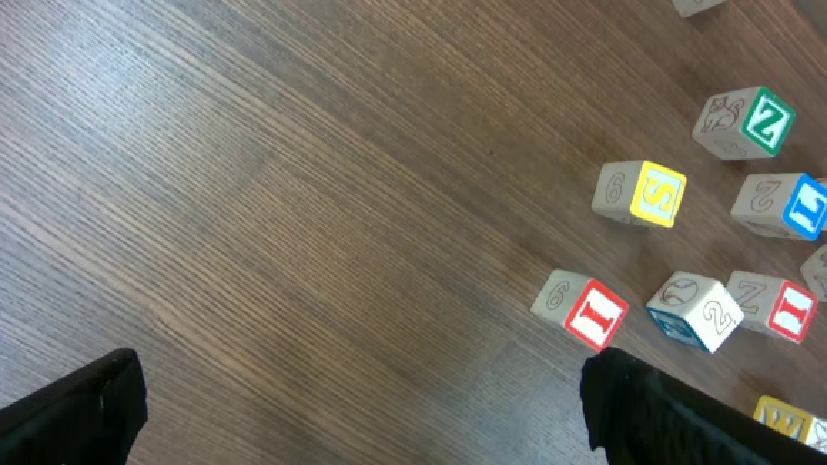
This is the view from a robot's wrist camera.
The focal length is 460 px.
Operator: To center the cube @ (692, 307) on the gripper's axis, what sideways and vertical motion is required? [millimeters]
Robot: right: 177 mm; down: 88 mm
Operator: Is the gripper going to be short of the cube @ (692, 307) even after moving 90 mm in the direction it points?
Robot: yes
